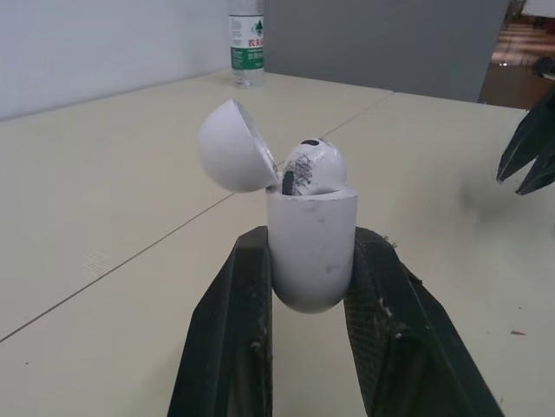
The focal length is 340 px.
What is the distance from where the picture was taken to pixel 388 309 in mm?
63

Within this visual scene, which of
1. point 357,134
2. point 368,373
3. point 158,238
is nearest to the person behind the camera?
point 368,373

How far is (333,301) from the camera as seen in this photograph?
7.8 centimetres

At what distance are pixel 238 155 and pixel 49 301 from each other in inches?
7.80

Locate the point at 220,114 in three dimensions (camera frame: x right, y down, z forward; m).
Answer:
(-0.013, -0.020, 0.075)

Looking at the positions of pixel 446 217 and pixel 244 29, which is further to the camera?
pixel 244 29

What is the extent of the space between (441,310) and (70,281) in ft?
0.755

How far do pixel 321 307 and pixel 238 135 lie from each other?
0.140 feet

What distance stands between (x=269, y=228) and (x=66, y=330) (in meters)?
0.173

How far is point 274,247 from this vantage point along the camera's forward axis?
0.077 metres

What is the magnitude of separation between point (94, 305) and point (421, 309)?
0.201m

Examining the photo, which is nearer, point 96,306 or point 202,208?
point 96,306

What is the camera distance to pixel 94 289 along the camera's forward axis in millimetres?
214

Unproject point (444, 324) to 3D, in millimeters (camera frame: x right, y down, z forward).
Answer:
(31, 22, 62)

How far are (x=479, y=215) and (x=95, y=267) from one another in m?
0.301

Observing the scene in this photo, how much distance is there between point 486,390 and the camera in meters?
0.055

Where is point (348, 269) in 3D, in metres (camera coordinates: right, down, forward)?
(0.016, 0.014, 0.077)

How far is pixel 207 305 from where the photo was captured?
6.5 centimetres

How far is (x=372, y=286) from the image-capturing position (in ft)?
0.215

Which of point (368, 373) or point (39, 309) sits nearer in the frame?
point (368, 373)

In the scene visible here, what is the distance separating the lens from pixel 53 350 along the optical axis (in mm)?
178

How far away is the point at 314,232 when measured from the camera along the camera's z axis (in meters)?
0.071

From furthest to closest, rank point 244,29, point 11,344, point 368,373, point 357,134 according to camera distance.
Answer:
point 244,29 → point 357,134 → point 11,344 → point 368,373
